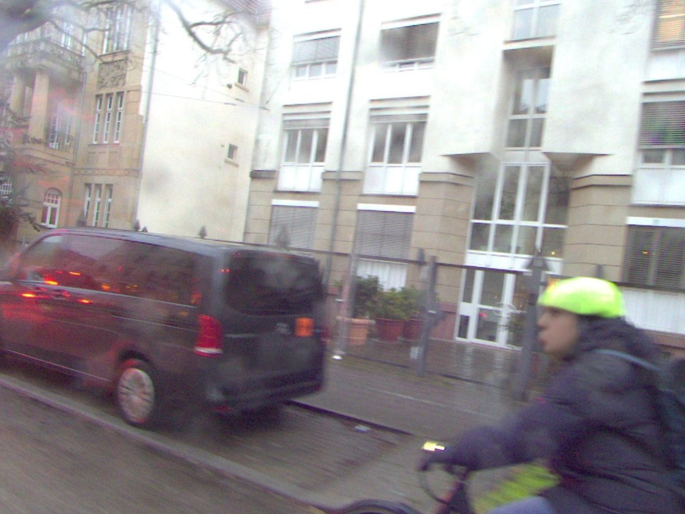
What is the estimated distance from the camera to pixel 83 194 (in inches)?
1077

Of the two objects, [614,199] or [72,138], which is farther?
[72,138]

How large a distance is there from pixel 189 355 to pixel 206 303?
53cm

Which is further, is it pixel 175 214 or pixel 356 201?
pixel 175 214

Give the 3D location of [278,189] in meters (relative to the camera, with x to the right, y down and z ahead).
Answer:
(-2.22, -2.30, 20.10)

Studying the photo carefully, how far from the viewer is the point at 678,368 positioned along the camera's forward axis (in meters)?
1.56

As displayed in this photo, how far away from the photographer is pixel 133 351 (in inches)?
217

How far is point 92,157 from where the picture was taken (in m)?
27.2

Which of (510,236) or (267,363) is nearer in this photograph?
(267,363)

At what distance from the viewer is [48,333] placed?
6477 mm

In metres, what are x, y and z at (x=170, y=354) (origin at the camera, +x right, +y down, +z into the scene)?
(-1.57, 0.88, 5.23)

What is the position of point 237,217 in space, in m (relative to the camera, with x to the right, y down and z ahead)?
(-5.42, -1.95, 29.76)

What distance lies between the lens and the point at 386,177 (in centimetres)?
1743

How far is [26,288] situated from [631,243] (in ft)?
40.4

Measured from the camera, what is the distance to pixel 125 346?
5596 millimetres

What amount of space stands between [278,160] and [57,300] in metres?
14.2

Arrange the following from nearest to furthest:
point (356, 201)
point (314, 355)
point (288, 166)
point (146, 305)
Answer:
point (146, 305) < point (314, 355) < point (356, 201) < point (288, 166)

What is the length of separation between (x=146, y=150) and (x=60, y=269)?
2055cm

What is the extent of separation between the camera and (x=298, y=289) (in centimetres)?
590

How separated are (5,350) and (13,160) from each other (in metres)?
23.3

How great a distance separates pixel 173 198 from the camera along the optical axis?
27.0 metres

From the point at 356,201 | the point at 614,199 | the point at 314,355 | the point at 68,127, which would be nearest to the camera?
the point at 314,355

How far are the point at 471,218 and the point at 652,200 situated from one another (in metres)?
5.00
